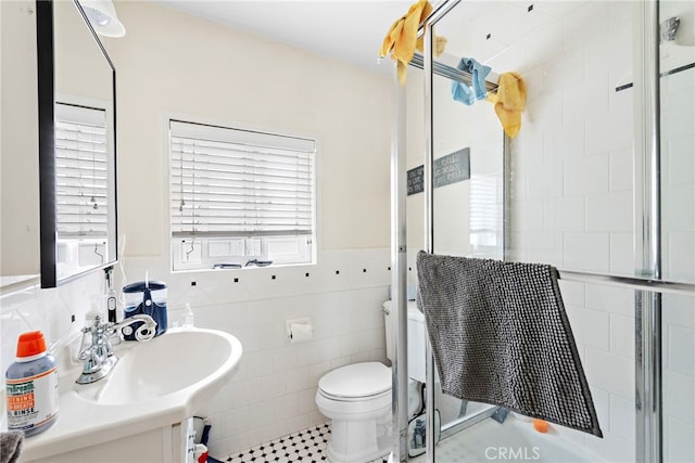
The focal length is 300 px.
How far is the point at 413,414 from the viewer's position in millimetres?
1127

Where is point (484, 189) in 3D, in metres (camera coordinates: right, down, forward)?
(0.64, -0.20, 1.38)

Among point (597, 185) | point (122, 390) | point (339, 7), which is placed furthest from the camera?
point (339, 7)

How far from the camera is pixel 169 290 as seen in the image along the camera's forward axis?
4.86 ft

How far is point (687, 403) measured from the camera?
35.9 inches

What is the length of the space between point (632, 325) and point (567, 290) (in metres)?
0.21

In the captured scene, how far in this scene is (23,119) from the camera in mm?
702

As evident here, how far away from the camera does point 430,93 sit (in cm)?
109

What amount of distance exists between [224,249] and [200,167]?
0.48m

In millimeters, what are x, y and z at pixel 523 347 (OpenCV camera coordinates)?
(399, 263, 671)

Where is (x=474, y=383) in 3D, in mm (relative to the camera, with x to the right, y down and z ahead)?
(332, 399, 780)

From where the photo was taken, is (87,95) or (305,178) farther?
(305,178)

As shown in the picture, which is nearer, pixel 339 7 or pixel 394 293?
pixel 394 293

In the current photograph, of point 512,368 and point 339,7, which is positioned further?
point 339,7

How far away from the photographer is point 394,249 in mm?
1144

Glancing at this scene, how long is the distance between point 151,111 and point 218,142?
33cm

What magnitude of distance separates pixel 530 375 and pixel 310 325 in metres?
1.29

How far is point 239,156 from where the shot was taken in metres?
1.72

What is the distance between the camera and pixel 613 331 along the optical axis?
1.09m

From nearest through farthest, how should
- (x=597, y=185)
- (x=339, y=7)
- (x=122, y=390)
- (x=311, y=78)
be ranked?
(x=122, y=390)
(x=597, y=185)
(x=339, y=7)
(x=311, y=78)

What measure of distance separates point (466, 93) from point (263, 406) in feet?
6.19

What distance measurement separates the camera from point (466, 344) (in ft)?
2.57

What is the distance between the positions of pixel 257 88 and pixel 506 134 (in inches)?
52.9
